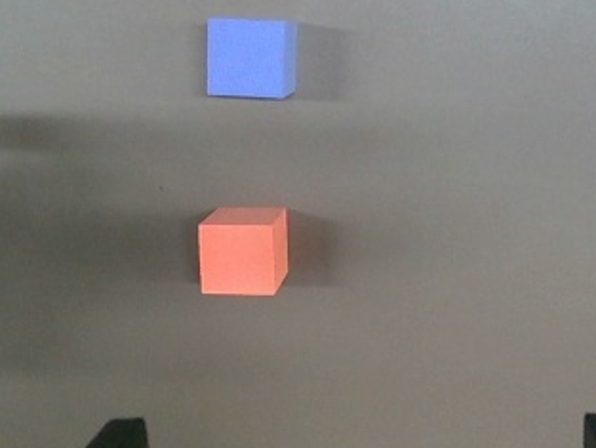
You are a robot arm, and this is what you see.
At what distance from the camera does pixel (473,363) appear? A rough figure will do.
About 69 cm
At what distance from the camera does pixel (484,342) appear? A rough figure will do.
About 68 cm
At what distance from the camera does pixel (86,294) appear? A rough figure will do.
About 74 cm
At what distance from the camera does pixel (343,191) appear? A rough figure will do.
About 66 cm
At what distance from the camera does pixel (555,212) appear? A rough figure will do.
About 63 cm
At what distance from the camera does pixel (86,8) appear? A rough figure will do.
About 66 cm
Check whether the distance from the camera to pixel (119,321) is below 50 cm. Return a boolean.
False
